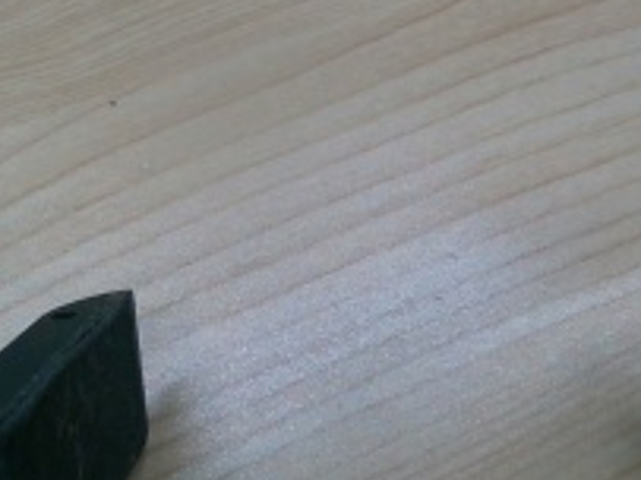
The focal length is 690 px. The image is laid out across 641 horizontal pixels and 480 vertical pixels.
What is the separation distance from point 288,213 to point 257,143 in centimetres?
1.7

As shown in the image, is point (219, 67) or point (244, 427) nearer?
point (244, 427)

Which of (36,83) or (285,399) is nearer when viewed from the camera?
(285,399)

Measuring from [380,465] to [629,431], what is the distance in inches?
1.49

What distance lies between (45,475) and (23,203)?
7.4 cm

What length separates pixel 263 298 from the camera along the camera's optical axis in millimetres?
113

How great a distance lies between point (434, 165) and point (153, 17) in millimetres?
70

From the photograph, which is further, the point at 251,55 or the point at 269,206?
the point at 251,55

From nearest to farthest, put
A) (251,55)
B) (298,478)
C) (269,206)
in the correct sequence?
(298,478), (269,206), (251,55)

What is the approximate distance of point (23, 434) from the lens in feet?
0.195

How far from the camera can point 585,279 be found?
11.3 centimetres

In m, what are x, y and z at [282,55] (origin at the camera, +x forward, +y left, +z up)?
(0.144, 0.008, 0.037)

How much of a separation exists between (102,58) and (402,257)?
7.6 cm

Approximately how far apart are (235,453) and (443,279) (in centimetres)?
4.4

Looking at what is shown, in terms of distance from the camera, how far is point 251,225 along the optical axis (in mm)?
121

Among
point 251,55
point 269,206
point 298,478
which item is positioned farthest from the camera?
point 251,55

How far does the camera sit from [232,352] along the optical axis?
10.8 centimetres

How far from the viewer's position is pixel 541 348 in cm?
10.7

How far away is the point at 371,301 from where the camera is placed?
112mm

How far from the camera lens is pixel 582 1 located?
15.1 centimetres

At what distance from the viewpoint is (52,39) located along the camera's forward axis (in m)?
0.147

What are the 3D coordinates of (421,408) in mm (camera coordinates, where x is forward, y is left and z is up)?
(102, -15, -26)

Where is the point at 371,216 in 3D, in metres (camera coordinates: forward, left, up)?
(0.121, -0.009, 0.004)
